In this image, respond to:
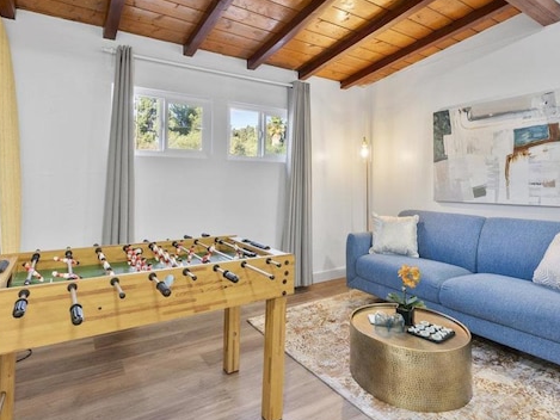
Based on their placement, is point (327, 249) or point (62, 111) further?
point (327, 249)

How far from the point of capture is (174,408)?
1872 mm

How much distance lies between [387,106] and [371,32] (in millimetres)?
1359

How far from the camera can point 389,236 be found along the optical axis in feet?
11.2

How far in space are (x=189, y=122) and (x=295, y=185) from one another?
133 centimetres

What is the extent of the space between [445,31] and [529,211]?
5.95 ft

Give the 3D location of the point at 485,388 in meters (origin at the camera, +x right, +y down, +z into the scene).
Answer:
(1.20, 1.04, 2.08)

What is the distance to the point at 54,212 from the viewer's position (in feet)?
8.95

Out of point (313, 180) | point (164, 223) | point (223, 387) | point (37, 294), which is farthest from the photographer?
point (313, 180)

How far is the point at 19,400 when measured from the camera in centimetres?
190

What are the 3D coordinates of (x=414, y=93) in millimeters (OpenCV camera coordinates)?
(1561, -1358, 3912)

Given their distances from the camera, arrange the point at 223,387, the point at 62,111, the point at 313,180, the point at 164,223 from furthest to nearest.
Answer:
the point at 313,180 > the point at 164,223 > the point at 62,111 > the point at 223,387

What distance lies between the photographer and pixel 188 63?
325cm

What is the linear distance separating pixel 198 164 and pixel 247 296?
80.9 inches

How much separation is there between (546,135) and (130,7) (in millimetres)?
3564

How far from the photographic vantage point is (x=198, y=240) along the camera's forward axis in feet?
7.45

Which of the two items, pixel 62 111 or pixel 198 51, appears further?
pixel 198 51

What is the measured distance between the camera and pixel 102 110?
288 cm

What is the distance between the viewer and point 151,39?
3.06 m

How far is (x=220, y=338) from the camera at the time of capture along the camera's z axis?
2.72 metres

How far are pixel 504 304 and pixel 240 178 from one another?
253 centimetres

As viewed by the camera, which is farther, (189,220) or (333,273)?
(333,273)

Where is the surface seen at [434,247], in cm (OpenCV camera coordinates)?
(151, 36, 339)
